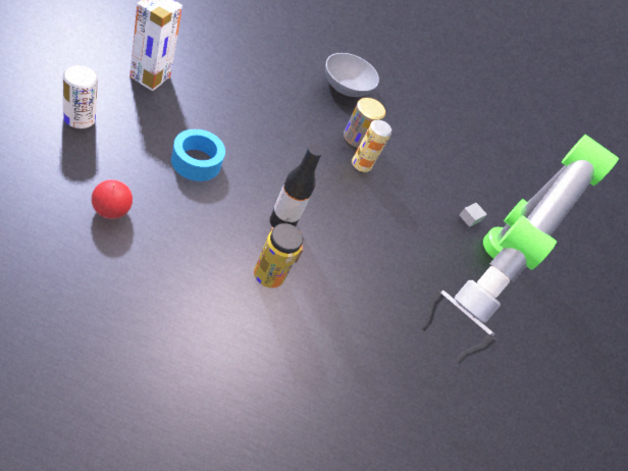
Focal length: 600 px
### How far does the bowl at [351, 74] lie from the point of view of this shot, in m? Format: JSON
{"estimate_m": 1.69}

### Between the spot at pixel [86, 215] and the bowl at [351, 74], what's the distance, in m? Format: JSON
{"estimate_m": 0.87}

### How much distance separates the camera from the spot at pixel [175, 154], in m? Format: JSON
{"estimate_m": 1.27}

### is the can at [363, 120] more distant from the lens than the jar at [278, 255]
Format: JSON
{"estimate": true}

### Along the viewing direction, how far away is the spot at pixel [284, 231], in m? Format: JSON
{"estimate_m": 1.12}

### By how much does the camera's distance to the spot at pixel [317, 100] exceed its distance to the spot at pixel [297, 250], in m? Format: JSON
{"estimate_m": 0.48}

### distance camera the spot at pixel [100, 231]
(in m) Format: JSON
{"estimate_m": 1.15}

